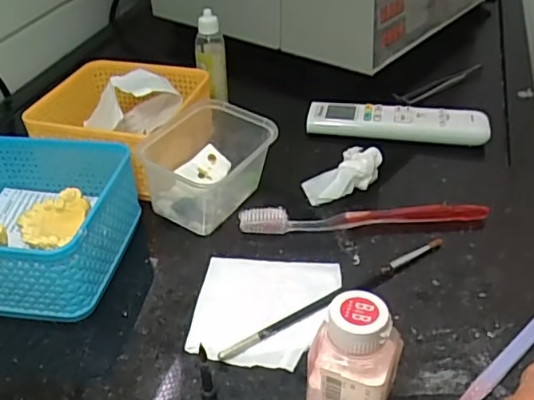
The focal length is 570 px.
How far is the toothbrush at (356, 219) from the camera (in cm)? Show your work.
Edge pixels: (239, 221), (487, 216)
Real size across the view ≈ 19.3 cm
Apparent size = √((487 - 239)² + (221 - 216)²) = 248 px
Distance from the camera = focal length · real size / apparent size = 570 · 19.3 / 248 = 44.4 cm
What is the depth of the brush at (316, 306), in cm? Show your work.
Edge pixels: (219, 361), (441, 244)
Real size across the view ≈ 16.8 cm
Apparent size = √((441 - 219)² + (361 - 244)²) = 251 px
Distance from the camera = focal length · real size / apparent size = 570 · 16.8 / 251 = 38.2 cm
